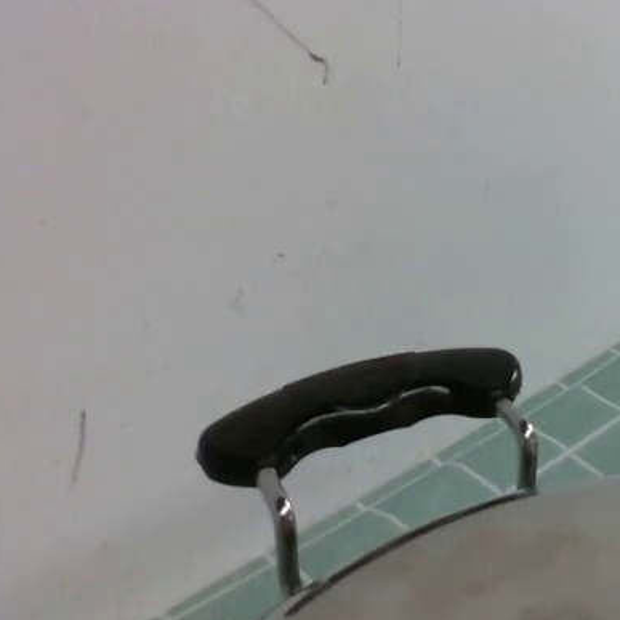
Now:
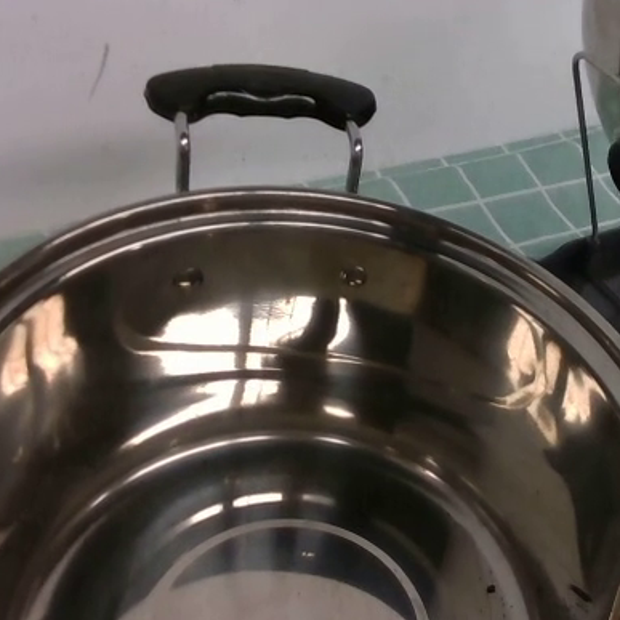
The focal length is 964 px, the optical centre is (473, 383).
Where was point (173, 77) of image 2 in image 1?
[234, 421]
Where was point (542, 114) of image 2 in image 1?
[588, 340]
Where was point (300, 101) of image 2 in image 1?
[425, 395]
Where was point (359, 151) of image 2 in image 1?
[516, 440]
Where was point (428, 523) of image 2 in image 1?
out of view
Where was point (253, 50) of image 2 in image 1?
[269, 363]
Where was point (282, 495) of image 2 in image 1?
out of view
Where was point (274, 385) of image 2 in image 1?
out of view
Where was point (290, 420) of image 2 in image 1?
out of view
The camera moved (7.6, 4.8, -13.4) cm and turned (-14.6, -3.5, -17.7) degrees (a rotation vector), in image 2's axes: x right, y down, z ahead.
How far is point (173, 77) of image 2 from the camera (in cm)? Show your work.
Same point in image 1: (234, 421)
Lens distortion: small
Without the rotation = (234, 421) rotated by (14.6, 3.5, 17.7) degrees = (327, 109)
Parallax in x = 327 − 173 = 154 px
Pixels from centre = 327 − 473 = -146 px
Depth = (focal length × move right − pixels from centre × move ahead) ÷ parallax = (964 × 7.6 − (-146) × (-13.4)) ÷ 154 = (7326.4 − 1956.4) ÷ 154 = 5370 ÷ 154 = 34.9 cm
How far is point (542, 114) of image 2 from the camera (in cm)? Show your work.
Same point in image 1: (588, 340)
Lens distortion: small
Without the rotation = (588, 340) rotated by (14.6, 3.5, 17.7) degrees = (701, 137)
Parallax in x = 701 − 542 = 159 px
Pixels from centre = 701 − 473 = 228 px
Depth = (focal length × move right − pixels from centre × move ahead) ÷ parallax = (964 × 7.6 − 228 × (-13.4)) ÷ 159 = (7326.4 − (-3055.2)) ÷ 159 = 10381.6 ÷ 159 = 65.3 cm
